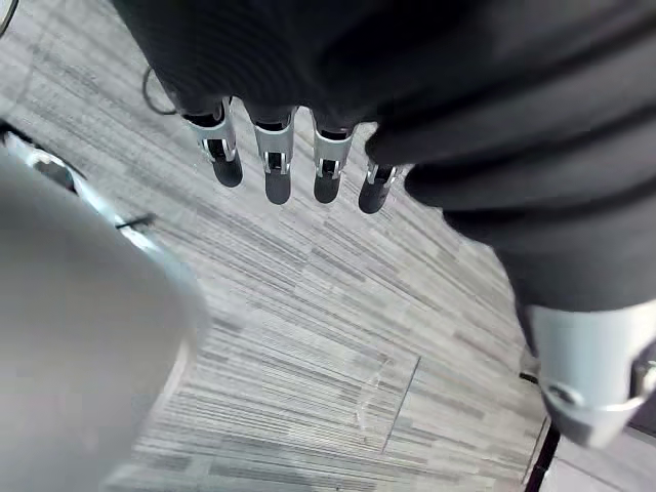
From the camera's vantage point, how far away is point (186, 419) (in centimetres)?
60.6

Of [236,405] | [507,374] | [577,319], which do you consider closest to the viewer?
[577,319]

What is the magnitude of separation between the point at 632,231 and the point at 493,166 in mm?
38

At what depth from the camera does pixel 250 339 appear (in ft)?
2.179

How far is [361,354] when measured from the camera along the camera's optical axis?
2.695ft

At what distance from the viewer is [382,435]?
2.881 feet

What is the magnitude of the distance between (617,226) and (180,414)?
2.346 feet

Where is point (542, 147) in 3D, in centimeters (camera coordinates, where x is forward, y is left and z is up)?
(7.0, -4.7, 2.5)

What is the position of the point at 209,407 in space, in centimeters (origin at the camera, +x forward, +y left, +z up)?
(62.9, 25.5, -30.7)

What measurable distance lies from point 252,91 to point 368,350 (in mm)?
827

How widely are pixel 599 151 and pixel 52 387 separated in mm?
185

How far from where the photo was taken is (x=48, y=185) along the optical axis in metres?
0.136

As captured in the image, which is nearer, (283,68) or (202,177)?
(283,68)

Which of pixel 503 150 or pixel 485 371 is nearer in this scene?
pixel 503 150

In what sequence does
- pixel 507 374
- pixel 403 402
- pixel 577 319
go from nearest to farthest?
pixel 577 319
pixel 403 402
pixel 507 374

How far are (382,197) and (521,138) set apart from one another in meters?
0.131

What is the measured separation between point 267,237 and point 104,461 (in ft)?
1.780

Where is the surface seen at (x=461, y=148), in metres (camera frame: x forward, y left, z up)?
(0.076, -0.031, 0.027)

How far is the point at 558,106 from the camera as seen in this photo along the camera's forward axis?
0.201 ft

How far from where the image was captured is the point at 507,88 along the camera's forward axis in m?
0.053

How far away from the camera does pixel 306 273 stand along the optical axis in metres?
0.725

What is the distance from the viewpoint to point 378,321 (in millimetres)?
844

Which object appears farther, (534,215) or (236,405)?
(236,405)
